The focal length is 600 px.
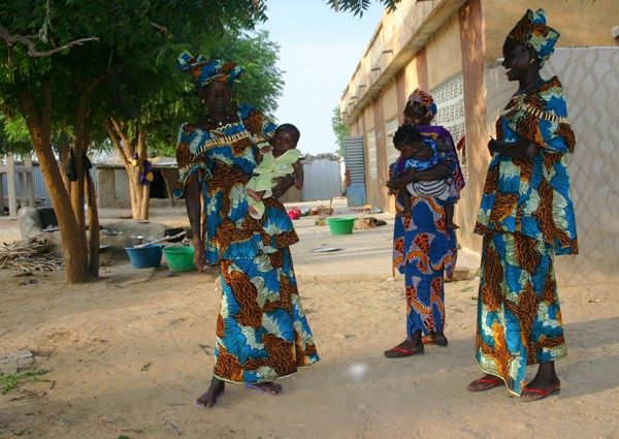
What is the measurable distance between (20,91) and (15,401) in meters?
4.74

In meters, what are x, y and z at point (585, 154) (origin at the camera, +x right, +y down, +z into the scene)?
(2.56, -0.60, 5.57)

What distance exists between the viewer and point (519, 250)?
120 inches

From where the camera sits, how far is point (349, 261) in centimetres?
784

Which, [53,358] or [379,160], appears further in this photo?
[379,160]

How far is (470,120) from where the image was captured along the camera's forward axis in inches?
313

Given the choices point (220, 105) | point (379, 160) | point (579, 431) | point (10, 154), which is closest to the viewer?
point (579, 431)

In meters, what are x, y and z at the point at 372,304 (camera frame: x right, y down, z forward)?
(0.59, 0.79, 5.59)

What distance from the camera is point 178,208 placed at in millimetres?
26484

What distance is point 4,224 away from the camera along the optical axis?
20719 mm

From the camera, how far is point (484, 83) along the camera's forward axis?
7.15 meters

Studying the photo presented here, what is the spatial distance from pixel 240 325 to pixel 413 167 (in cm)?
155

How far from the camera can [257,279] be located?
3223 mm

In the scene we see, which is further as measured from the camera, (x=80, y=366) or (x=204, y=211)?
(x=80, y=366)

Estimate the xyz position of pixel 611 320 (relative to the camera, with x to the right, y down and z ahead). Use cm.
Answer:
(229, 77, 457)

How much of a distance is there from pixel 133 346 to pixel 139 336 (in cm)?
29

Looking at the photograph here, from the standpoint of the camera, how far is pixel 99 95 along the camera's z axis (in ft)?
26.7

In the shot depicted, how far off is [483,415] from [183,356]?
2137mm

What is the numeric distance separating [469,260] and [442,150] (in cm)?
365

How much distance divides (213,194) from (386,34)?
10.4 metres

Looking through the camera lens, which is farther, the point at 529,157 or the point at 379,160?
the point at 379,160

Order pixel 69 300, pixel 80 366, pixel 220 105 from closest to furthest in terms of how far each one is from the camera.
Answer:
pixel 220 105 → pixel 80 366 → pixel 69 300

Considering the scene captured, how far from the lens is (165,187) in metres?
30.0
